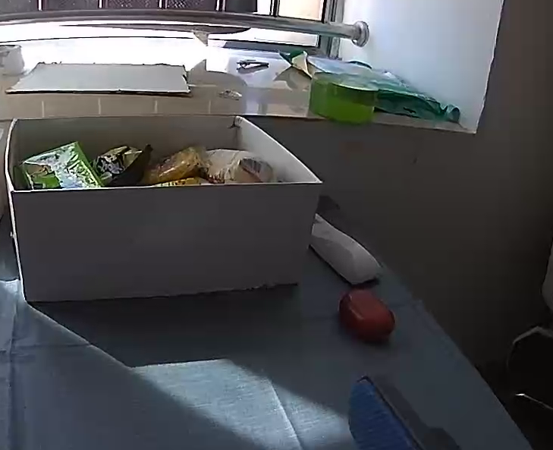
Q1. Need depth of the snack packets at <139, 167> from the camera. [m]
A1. approximately 0.493m

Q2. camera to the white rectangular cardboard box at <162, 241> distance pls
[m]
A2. approximately 0.410m

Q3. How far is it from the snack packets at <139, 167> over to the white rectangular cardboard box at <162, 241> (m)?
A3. approximately 0.123m

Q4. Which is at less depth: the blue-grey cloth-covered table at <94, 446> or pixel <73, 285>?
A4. the blue-grey cloth-covered table at <94, 446>

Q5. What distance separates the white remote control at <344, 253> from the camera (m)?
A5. approximately 0.529m

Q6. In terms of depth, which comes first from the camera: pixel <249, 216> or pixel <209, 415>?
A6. pixel <209, 415>

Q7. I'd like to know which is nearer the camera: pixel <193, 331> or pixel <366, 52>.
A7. pixel <193, 331>

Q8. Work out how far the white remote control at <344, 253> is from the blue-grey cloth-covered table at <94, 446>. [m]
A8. approximately 0.342m

